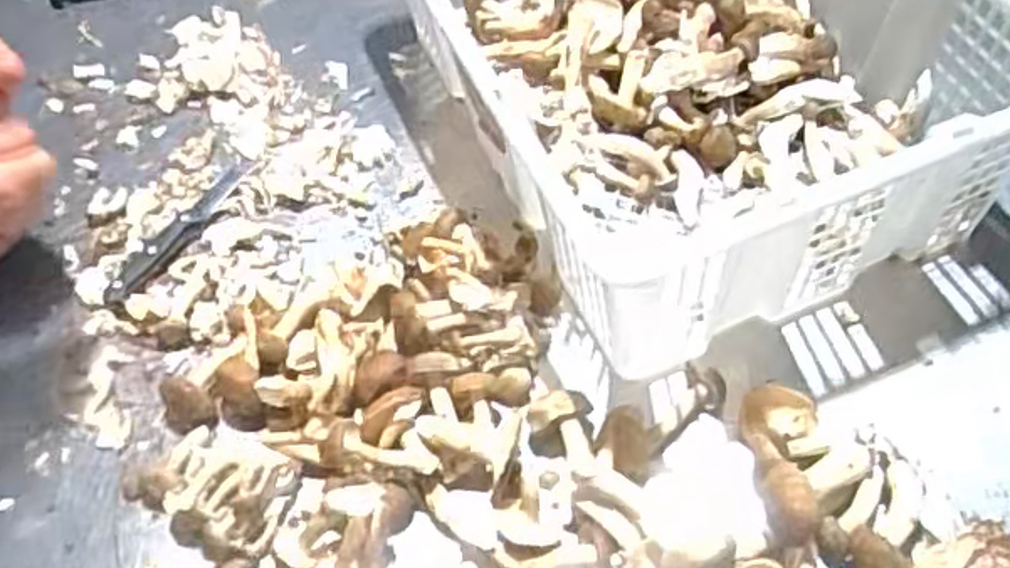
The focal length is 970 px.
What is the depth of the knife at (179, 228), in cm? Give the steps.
Opposite edges: (105, 306), (251, 163)
Physical span parallel to the image plane ≈ 15.4 cm
Span in the image = sqrt((251 - 105)^2 + (306 - 163)^2) = 204 px
Depth = focal length * physical span / span in the image = 970 * 15.4 / 204 = 73.2 cm
